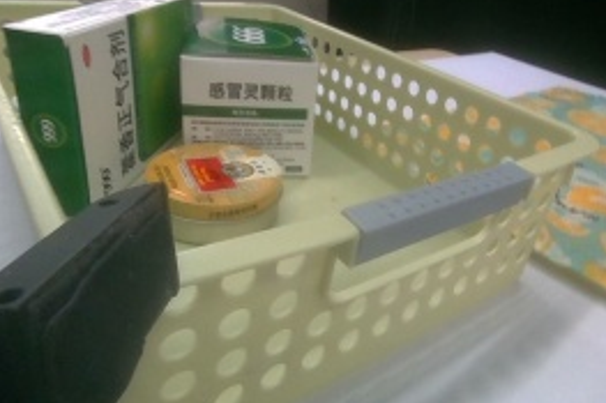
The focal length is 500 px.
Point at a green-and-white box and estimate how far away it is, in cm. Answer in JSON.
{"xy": [250, 67], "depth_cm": 27.8}
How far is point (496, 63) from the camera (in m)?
0.687
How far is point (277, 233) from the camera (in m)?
0.124
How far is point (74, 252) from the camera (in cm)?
6.4
